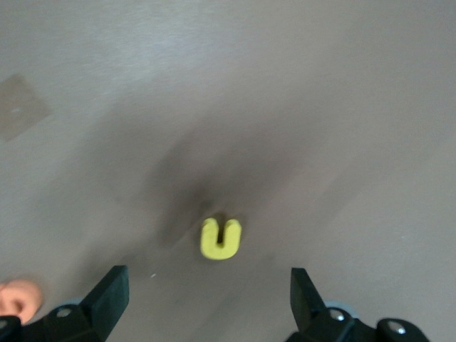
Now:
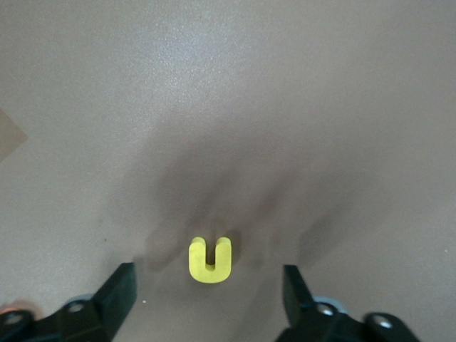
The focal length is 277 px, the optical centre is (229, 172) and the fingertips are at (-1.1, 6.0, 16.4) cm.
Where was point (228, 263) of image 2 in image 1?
[236, 242]
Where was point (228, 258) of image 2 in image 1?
[236, 238]
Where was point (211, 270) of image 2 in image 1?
[221, 248]
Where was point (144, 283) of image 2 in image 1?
[154, 259]
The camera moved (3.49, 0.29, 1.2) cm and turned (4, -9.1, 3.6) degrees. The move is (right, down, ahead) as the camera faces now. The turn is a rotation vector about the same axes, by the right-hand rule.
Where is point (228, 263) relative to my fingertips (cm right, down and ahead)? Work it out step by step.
Match in image 1: (236, 242)
Lens distortion: small
With the camera's turn undone = (236, 242) rotated by (-4, 9.1, -3.6) degrees = (286, 262)
Parallax in x = 286 - 228 = 58 px
Pixels from centre = 286 - 229 = 57 px
Depth = (focal length * move right - pixels from centre * move ahead) / parallax = (277 * 3.49 - 57 * 1.2) / 58 = (966.73 - 68.4) / 58 = 898.33 / 58 = 15.5 cm
Right of the camera = (x - centre x) * depth / focal length = (228 - 229) * 15.5 / 277 = -0.1 cm
Down from the camera = (y - centre y) * depth / focal length = (263 - 172) * 15.5 / 277 = 5.1 cm
From the fingertips = (right, down, depth) - fingertips = (-0.1, 5.1, 15.5) - (-1.1, 6.0, 16.4) = (1.0, -0.9, -0.9) cm
Between the fingers? yes
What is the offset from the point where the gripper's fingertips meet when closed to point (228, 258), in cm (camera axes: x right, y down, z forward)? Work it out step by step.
Match in image 1: (236, 238)
Lens distortion: small
With the camera's turn undone = (236, 238) rotated by (-4, 9.1, -3.6) degrees = (286, 258)
Parallax in x = 286 - 228 = 58 px
Pixels from centre = 286 - 229 = 57 px
Depth = (focal length * move right - pixels from centre * move ahead) / parallax = (277 * 3.49 - 57 * 1.2) / 58 = (966.73 - 68.4) / 58 = 898.33 / 58 = 15.5 cm
Right of the camera = (x - centre x) * depth / focal length = (228 - 229) * 15.5 / 277 = -0.1 cm
Down from the camera = (y - centre y) * depth / focal length = (258 - 172) * 15.5 / 277 = 4.8 cm
From the fingertips = (right, down, depth) - fingertips = (-0.1, 4.8, 15.5) - (-1.1, 6.0, 16.4) = (1.0, -1.2, -0.9) cm
Between the fingers? maybe
